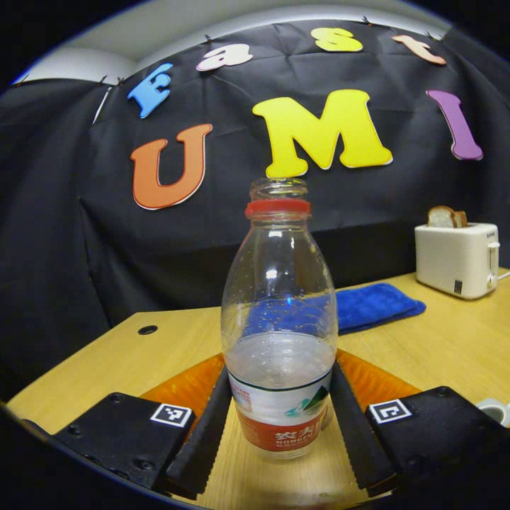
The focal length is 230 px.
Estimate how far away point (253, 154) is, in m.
0.522
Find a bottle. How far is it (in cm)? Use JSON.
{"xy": [278, 303], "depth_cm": 9.0}
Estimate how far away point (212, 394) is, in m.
0.085
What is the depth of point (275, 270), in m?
0.092
